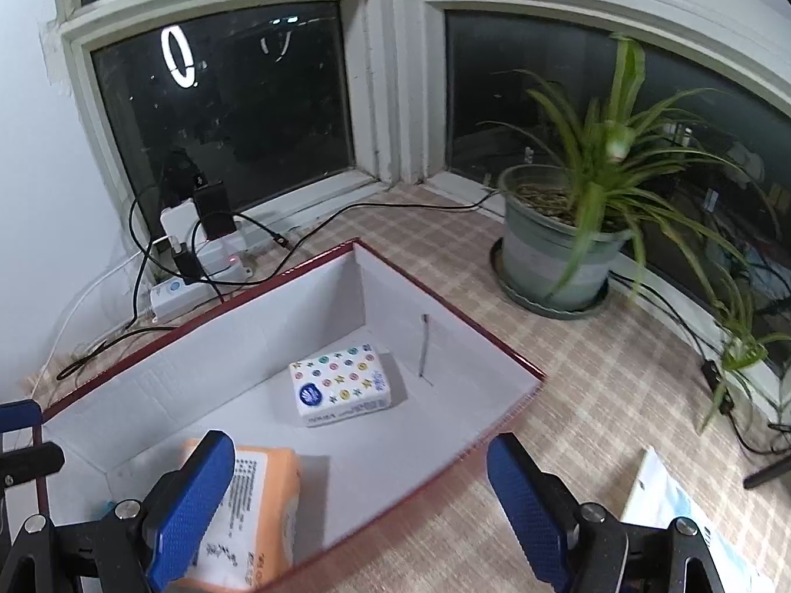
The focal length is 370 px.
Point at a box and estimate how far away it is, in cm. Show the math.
Position in the image: (343, 384)
Edges: (294, 399), (383, 372)
Apparent size = √((383 − 294)² + (399 − 372)²) = 93 px
Actual size ≈ 7.3 cm
Depth = focal length × actual size / apparent size = 370 × 7.3 / 93 = 29.0 cm
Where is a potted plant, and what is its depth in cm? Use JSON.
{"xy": [591, 192], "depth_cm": 22.0}
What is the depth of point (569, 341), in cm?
33.1
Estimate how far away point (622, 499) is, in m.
0.215
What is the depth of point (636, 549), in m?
0.054
